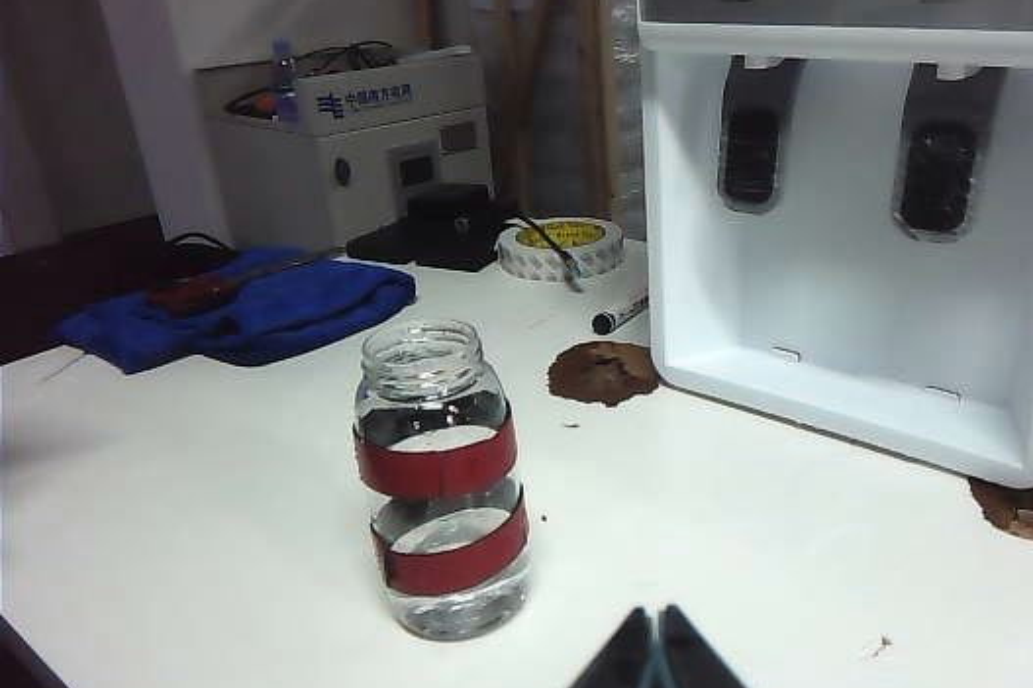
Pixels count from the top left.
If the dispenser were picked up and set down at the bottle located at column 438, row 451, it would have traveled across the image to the left.
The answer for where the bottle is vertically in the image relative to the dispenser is down.
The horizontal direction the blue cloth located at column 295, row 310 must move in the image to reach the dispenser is right.
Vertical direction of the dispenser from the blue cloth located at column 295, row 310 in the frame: up
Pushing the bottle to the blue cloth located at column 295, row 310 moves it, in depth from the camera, farther
